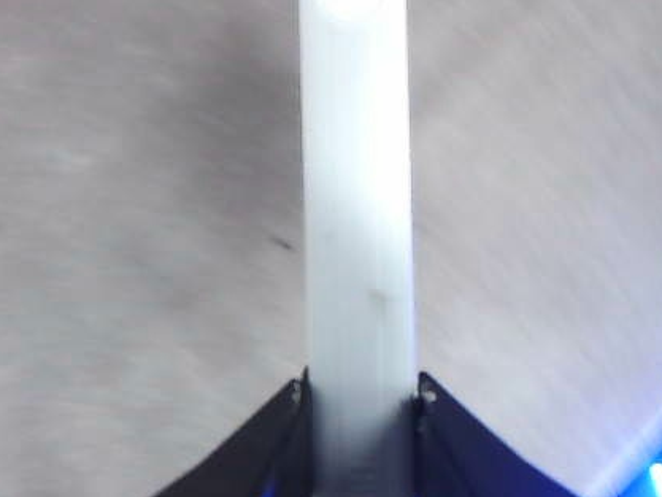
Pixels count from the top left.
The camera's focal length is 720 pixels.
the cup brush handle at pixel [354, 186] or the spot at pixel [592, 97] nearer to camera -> the cup brush handle at pixel [354, 186]
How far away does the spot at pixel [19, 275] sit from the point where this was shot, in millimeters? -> around 303 millimeters
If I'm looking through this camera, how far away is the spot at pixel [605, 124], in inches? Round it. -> around 11 inches
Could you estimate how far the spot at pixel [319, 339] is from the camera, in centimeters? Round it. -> around 12 centimeters
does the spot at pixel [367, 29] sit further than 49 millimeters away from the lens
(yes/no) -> yes
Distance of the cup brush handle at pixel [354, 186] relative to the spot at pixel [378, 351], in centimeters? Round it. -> around 3 centimeters
